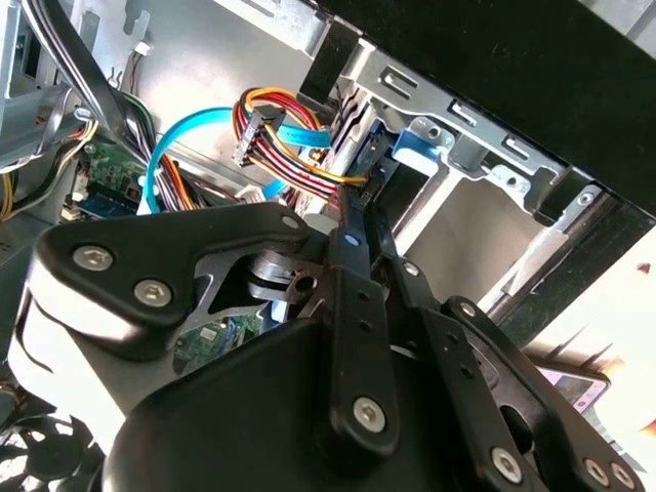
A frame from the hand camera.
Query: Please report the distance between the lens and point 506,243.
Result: about 19.8 centimeters
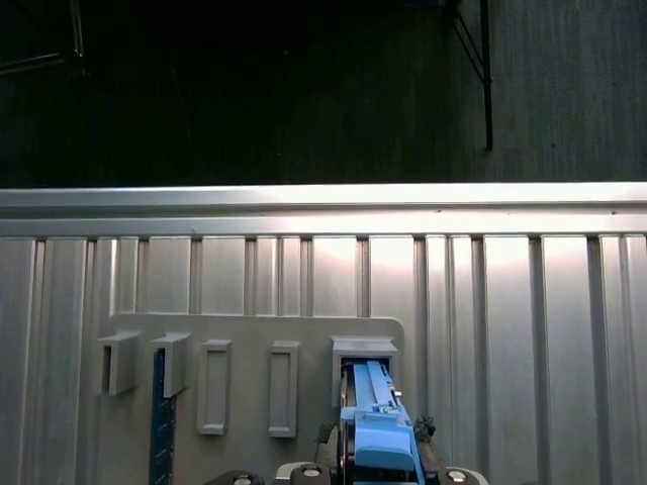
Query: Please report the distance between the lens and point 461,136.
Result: about 101.2 centimeters
